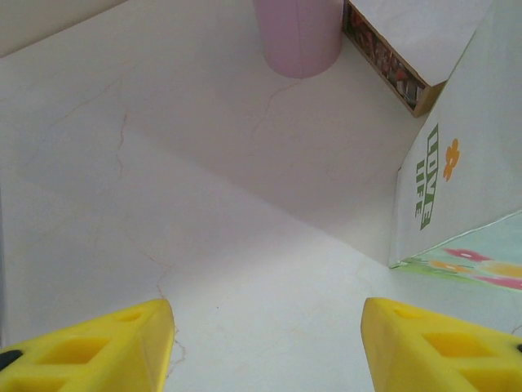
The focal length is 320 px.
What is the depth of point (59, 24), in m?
0.533
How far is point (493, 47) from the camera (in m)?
0.145
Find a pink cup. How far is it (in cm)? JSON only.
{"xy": [299, 30], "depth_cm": 34.9}
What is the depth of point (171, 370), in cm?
33.0
